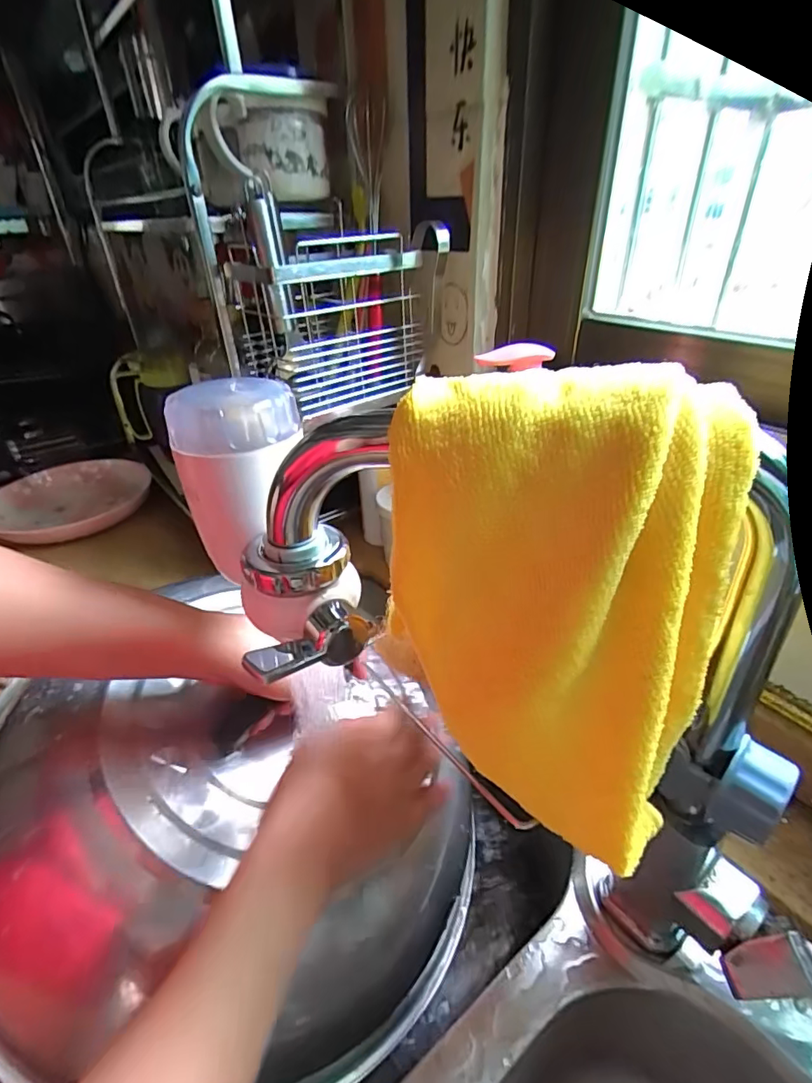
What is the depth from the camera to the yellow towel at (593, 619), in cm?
18.3
